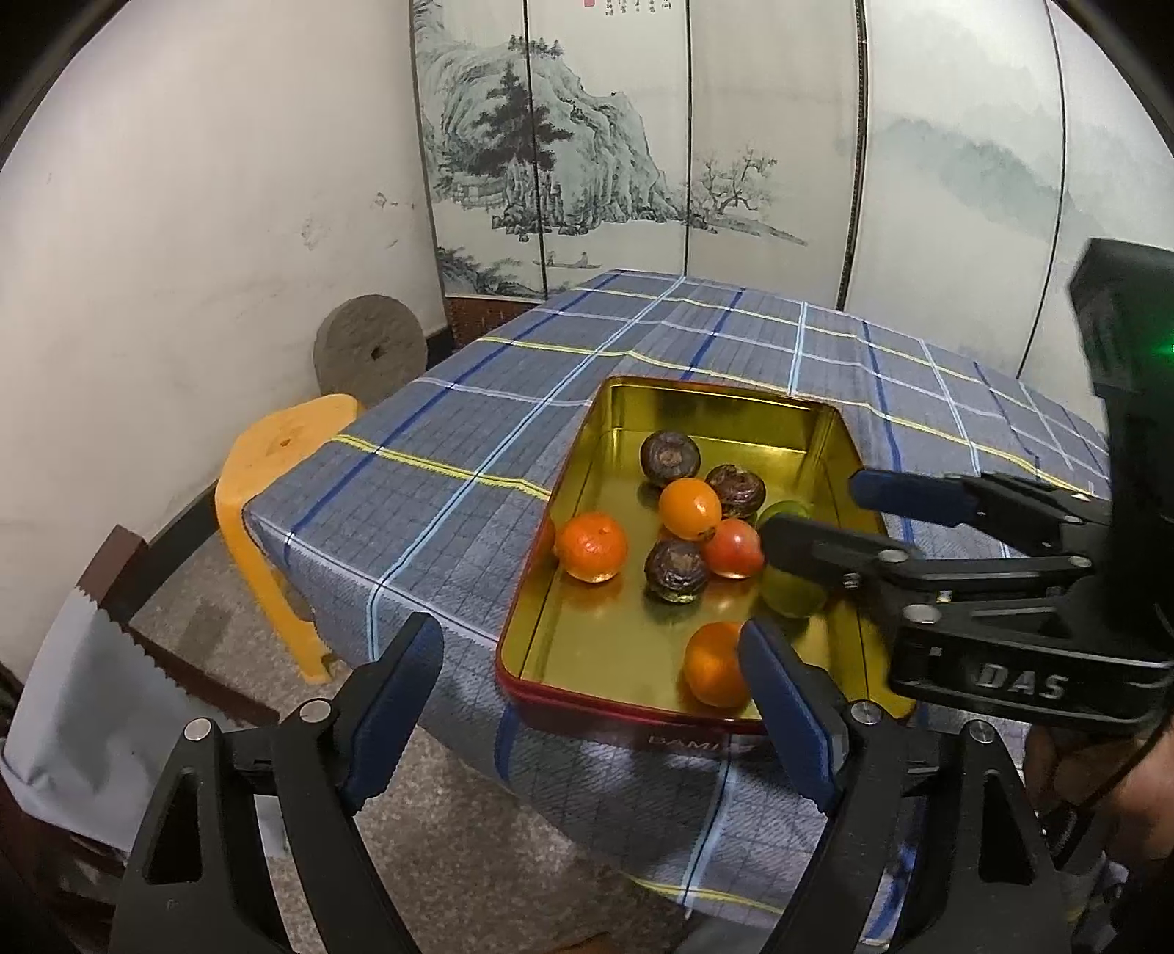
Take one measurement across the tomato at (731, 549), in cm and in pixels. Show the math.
Physical span ≈ 3.3 cm
Endpoints: (724, 519), (739, 578)
Span in the image = sqrt((739 - 724)^2 + (578 - 519)^2) = 61 px
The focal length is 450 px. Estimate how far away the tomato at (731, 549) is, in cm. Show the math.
Depth = focal length * physical span / span in the image = 450 * 3.3 / 61 = 24.3 cm
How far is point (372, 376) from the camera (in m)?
1.44
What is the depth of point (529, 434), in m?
0.35
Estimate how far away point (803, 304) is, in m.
0.61
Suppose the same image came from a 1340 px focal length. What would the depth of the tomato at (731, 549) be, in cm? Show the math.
Depth = focal length * physical span / span in the image = 1340 * 3.3 / 61 = 72.5 cm
